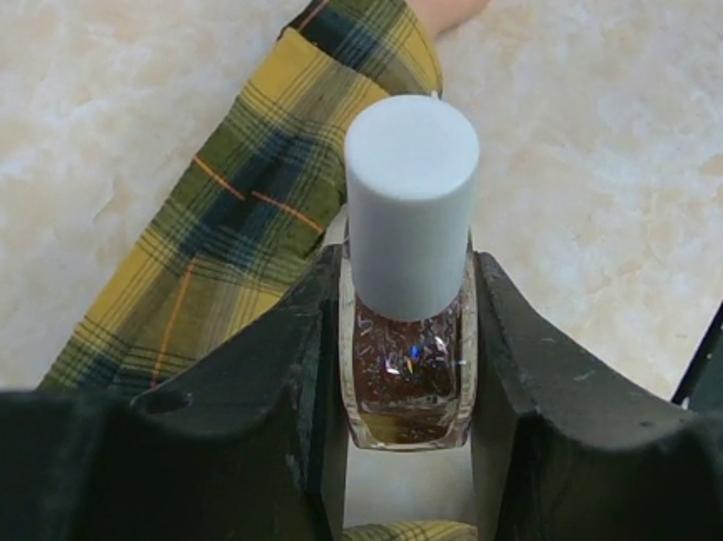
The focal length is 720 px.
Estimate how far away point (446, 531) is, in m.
0.28
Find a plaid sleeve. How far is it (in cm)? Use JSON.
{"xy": [231, 239], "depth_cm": 34.1}
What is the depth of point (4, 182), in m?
0.38
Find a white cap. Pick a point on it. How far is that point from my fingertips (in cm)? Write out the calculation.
Where the fingertips would meet: at (407, 271), depth ≈ 14.9 cm
White cap: at (413, 142), depth ≈ 8.1 cm
Forward = object depth − fingertip depth = 8.1 − 14.9 = -6.8 cm
Right of the fingertips ≈ 0.1 cm
Down from the fingertips ≈ -2.3 cm
Total distance = √(forward² + right² + down²) = √((-6.8)² + 0.1² + (-2.3)²) = 7.2 cm
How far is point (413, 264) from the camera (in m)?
0.09
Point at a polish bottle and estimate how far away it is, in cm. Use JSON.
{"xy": [408, 318], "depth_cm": 10.1}
